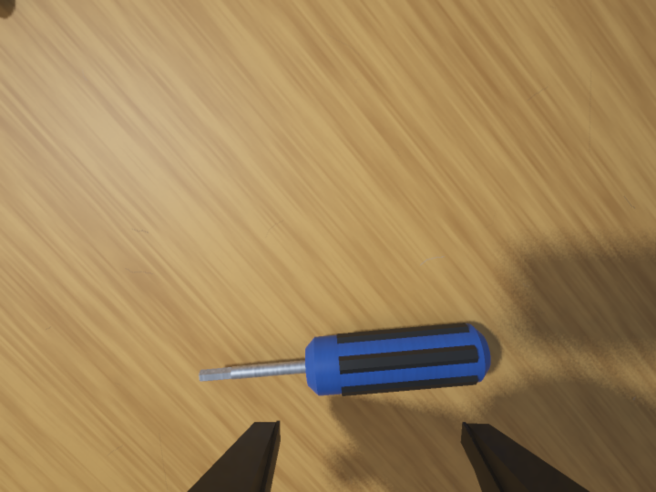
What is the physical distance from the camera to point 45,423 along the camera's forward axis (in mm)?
123

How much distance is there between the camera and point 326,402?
122 mm

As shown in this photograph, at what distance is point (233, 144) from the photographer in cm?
11.1

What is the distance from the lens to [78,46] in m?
0.11

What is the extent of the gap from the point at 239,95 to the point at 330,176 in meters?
0.04

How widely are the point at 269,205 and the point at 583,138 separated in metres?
0.10

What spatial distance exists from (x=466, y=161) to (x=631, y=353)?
0.284 ft

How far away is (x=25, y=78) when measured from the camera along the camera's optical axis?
108mm

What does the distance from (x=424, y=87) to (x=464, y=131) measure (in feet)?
0.06

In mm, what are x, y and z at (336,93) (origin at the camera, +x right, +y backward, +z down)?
(3, -109, -47)

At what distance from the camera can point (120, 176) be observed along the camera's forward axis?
112 mm

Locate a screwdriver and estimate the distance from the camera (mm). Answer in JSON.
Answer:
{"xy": [381, 361], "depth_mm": 101}

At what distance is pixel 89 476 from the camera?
12.5 centimetres

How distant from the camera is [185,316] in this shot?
0.12 meters

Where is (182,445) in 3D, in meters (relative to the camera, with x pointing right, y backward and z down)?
(-0.051, -0.124, 0.069)
